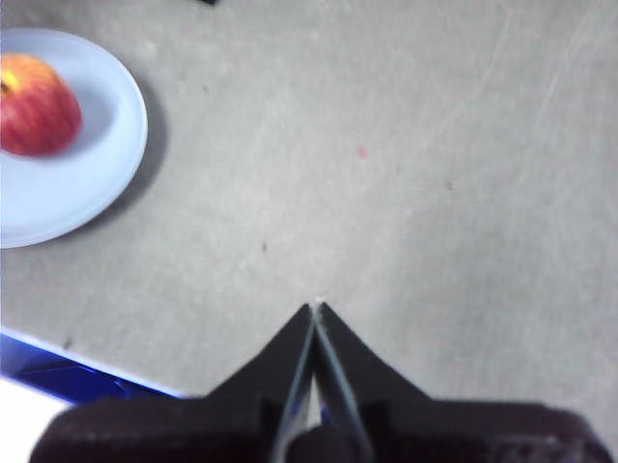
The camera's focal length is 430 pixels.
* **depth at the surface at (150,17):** 17.4 inches
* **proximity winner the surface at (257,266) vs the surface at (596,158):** the surface at (257,266)
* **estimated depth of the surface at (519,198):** 16.8 inches
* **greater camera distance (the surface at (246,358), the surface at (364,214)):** the surface at (364,214)
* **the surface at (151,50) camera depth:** 16.9 inches
